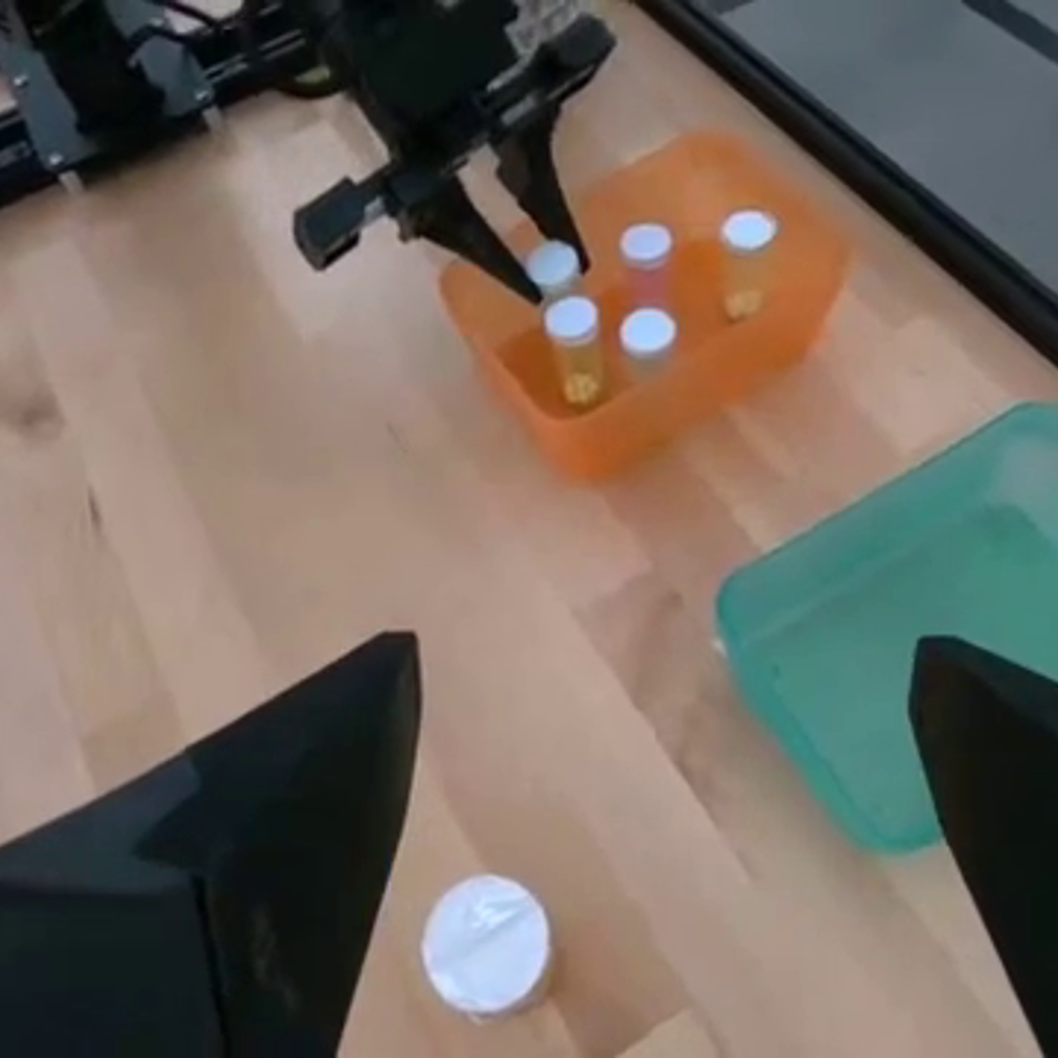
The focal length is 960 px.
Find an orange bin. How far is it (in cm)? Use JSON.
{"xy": [686, 186], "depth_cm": 54.7}
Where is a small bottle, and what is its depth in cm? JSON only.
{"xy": [568, 312], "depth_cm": 48.8}
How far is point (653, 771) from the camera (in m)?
0.429
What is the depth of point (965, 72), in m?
1.905
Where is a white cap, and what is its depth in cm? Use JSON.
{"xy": [489, 930], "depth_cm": 33.8}
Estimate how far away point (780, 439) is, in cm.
51.2
